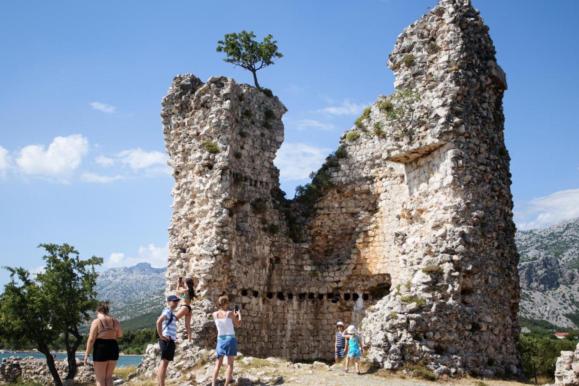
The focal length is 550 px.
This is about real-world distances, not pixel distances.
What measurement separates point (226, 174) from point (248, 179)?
1.34 metres

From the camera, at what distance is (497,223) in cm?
1484

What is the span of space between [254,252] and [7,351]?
68.1 m

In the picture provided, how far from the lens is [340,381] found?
10998mm

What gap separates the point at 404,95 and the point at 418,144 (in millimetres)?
1612

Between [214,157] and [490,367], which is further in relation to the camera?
[214,157]

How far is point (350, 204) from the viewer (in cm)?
2050

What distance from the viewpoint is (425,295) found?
515 inches

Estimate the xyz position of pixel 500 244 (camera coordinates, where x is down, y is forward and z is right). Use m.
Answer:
(1.40, 14.86, 5.69)

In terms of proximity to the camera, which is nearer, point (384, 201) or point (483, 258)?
point (483, 258)

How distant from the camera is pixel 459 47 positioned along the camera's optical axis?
50.4 feet

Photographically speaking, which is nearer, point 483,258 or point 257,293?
point 483,258

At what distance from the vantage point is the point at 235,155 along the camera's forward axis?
61.9 feet

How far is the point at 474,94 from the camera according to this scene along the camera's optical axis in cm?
1528

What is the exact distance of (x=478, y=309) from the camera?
13615mm

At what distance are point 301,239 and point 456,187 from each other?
25.3 feet

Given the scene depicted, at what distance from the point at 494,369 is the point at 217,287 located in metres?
8.23

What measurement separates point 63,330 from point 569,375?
16.3m

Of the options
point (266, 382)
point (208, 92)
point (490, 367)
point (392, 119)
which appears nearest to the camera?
point (266, 382)

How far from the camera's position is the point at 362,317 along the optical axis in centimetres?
1913

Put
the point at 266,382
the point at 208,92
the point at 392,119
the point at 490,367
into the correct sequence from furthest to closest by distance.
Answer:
the point at 208,92 → the point at 392,119 → the point at 490,367 → the point at 266,382

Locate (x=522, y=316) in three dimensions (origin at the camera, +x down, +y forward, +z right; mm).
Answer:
(11318, 50274, 21404)

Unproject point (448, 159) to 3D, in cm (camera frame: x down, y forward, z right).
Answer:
(-87, 1457, 421)
